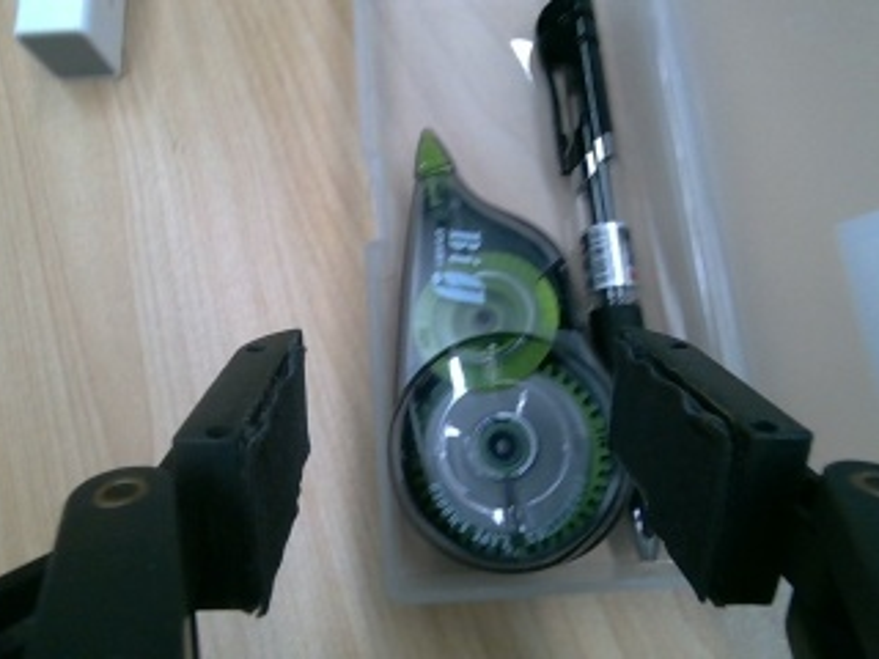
true length of the green-and-black correction tape roller at column 509, row 476 ... 0.068m
estimated width of the green-and-black correction tape roller at column 509, row 476 ... 0.036m
